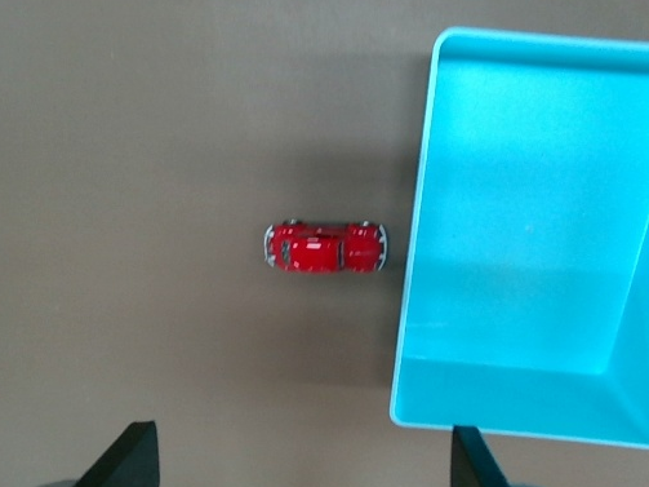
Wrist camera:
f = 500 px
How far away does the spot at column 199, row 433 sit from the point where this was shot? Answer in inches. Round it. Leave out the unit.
23
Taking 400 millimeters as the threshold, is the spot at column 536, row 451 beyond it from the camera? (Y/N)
Y
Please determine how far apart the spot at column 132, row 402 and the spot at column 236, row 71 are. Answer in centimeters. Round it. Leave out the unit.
38
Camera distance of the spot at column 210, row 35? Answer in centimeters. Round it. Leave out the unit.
43
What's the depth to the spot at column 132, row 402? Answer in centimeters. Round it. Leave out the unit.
57
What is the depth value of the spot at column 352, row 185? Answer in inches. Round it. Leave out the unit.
18
